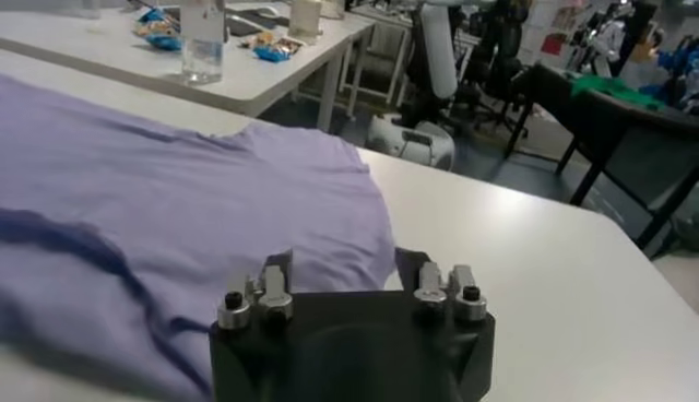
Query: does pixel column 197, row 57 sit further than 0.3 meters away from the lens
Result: yes
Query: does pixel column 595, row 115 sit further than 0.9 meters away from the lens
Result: yes
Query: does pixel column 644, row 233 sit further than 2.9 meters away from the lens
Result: no
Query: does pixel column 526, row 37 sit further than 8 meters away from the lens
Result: no
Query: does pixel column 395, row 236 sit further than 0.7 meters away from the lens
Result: no
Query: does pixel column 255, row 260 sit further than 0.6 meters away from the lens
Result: no
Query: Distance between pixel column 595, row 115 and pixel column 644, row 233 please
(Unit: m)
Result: 0.77 meters
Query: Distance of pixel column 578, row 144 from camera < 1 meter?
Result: no
